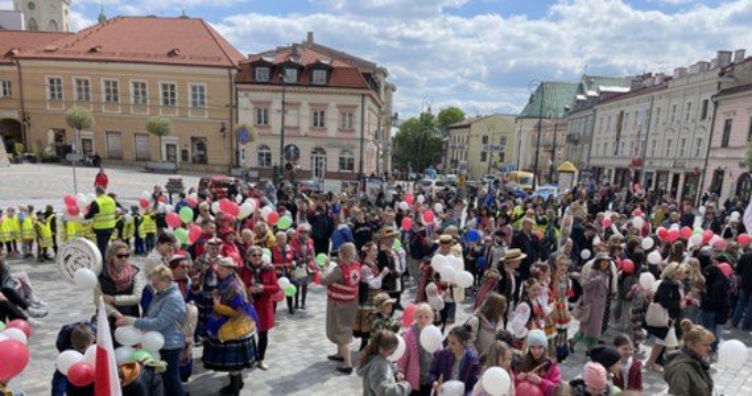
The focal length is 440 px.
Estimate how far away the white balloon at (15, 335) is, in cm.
353.6
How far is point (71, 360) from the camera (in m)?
3.242
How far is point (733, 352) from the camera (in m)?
4.133
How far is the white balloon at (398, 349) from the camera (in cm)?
378.3
